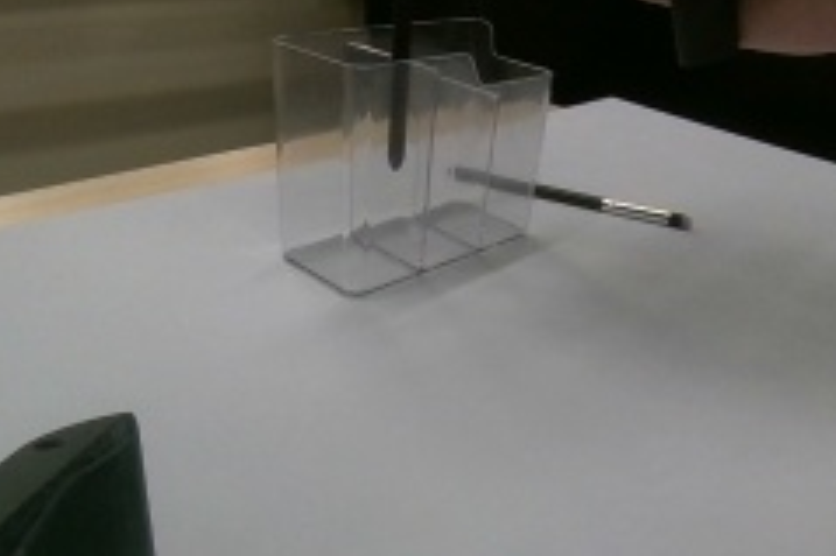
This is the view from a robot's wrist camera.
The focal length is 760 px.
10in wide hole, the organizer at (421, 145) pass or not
yes
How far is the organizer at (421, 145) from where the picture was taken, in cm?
Around 32cm.
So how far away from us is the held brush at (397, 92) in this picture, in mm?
About 303mm from the camera.
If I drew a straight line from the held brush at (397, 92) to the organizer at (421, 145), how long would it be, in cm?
My estimate is 3cm.
